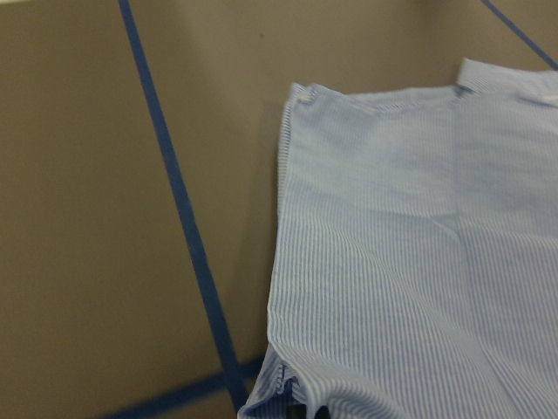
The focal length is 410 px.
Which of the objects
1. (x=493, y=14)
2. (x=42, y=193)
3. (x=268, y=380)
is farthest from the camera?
(x=493, y=14)

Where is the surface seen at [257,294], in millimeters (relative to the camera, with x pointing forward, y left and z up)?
(256, 14, -52)

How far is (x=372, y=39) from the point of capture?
413 millimetres

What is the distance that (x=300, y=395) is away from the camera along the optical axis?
16.4cm

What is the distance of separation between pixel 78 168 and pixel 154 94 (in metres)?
0.095

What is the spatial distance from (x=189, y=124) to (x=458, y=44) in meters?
0.289

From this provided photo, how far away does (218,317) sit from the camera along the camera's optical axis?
0.247 meters

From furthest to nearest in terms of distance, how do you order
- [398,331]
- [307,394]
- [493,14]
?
[493,14] > [398,331] > [307,394]

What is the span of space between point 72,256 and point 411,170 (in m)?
0.251

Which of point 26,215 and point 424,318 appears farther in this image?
point 26,215

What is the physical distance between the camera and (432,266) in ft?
0.881

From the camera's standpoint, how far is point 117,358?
0.759 feet

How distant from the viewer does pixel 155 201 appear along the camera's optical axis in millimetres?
292

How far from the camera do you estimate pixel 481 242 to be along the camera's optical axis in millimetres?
278

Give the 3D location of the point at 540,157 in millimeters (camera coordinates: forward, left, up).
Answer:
(326, -211, 44)

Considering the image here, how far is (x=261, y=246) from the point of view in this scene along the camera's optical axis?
27.5 cm

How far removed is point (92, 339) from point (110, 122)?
0.179 meters

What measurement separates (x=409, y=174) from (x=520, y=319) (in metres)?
0.125

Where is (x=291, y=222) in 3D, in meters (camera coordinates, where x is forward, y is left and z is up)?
(0.270, -0.008, -0.007)

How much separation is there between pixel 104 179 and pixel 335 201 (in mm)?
171

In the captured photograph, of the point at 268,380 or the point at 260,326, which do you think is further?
the point at 260,326

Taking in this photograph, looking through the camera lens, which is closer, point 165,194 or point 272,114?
point 165,194

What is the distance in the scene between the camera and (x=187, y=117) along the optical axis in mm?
339
